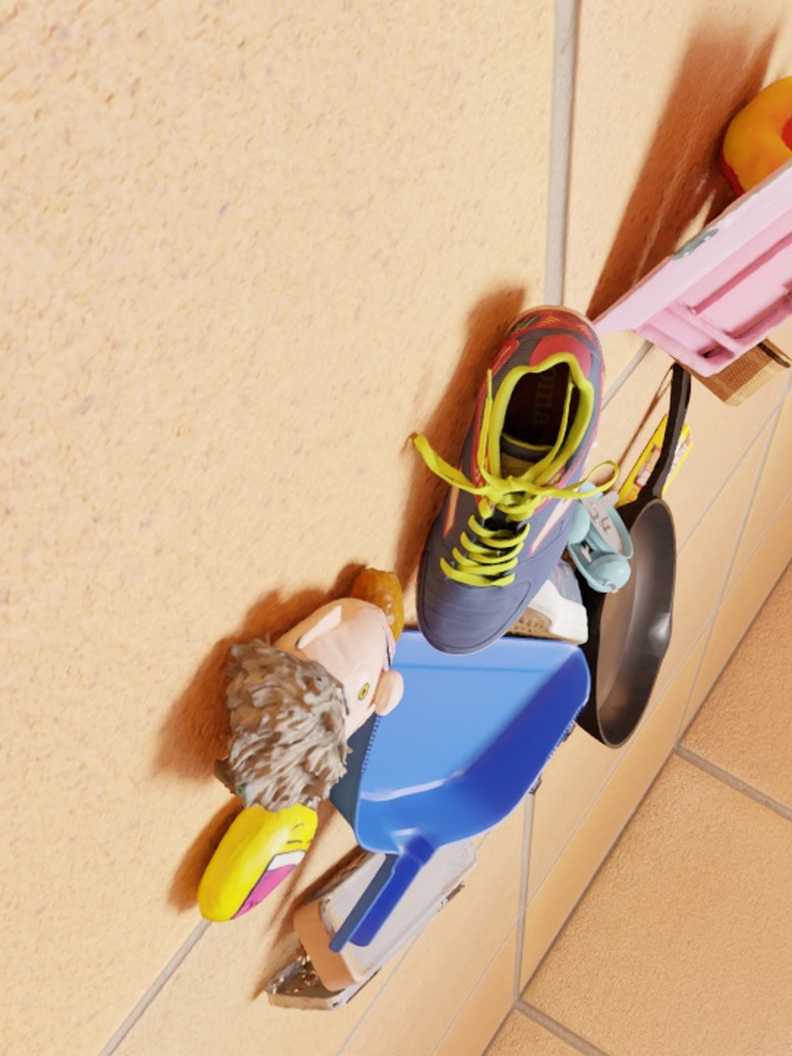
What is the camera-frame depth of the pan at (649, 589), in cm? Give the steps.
Edge pixels: (671, 371), (644, 711)
Real size across the line of sight ≈ 31.0 cm
Apparent size = √((671 - 644)² + (711 - 371)²) = 341 px
Focal length ≈ 1350 px
Depth = focal length · real size / apparent size = 1350 · 31.0 / 341 = 122.7 cm
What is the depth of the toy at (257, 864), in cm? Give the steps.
Edge pixels: (293, 805), (221, 923)
Real size across the line of sight ≈ 8.4 cm
Apparent size = √((293 - 221)² + (923 - 805)²) = 138 px
Depth = focal length · real size / apparent size = 1350 · 8.4 / 138 = 82.2 cm
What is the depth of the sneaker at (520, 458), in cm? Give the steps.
Edge pixels: (514, 322), (491, 644)
Real size across the line of sight ≈ 19.5 cm
Apparent size = √((514 - 491)² + (644 - 322)²) = 323 px
Depth = focal length · real size / apparent size = 1350 · 19.5 / 323 = 81.5 cm
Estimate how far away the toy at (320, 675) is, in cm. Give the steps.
Edge pixels: (393, 574), (245, 805)
Real size across the line of sight ≈ 15.2 cm
Apparent size = √((393 - 245)² + (805 - 574)²) = 274 px
Depth = focal length · real size / apparent size = 1350 · 15.2 / 274 = 74.9 cm
